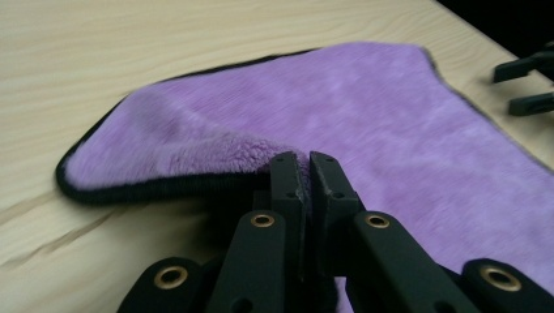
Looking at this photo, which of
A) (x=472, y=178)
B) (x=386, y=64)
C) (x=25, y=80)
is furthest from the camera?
(x=386, y=64)

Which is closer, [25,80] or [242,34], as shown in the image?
[25,80]

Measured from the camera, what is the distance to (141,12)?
25.4 cm

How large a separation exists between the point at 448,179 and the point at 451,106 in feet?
0.368

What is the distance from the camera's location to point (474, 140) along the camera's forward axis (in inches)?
10.98

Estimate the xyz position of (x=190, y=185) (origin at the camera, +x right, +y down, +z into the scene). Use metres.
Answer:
(-0.036, 0.012, 0.119)

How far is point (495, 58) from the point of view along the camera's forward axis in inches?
17.52

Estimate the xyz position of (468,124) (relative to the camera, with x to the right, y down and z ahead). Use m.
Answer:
(0.198, -0.033, 0.291)

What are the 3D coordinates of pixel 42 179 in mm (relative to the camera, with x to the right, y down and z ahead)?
(-122, 12, 146)

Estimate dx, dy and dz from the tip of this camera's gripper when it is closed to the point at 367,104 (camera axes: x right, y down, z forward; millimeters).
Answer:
(73, -55, 145)

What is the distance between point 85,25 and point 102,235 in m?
0.177

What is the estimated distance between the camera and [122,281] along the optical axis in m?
0.131

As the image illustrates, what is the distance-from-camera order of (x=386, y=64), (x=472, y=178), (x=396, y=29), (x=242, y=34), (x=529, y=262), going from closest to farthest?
(x=529, y=262)
(x=472, y=178)
(x=242, y=34)
(x=386, y=64)
(x=396, y=29)

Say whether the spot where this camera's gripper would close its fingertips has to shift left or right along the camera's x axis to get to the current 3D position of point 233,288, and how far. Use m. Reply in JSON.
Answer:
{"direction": "left", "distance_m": 0.017}

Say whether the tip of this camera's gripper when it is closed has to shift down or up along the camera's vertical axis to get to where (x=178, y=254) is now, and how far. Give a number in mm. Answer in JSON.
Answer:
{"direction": "down", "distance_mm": 43}

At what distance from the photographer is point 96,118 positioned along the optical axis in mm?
176

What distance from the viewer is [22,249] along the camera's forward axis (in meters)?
0.127

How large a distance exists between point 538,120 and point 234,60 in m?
0.385

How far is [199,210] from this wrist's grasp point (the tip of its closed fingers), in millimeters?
76

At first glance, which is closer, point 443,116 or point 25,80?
point 25,80

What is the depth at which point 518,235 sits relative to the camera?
21.8cm

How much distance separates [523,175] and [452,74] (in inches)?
6.24

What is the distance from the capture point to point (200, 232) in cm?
15.4

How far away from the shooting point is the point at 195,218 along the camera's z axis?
0.518 ft

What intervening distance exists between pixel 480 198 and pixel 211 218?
214 millimetres

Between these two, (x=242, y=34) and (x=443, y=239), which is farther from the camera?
(x=242, y=34)

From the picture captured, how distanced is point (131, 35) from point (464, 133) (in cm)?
31.9
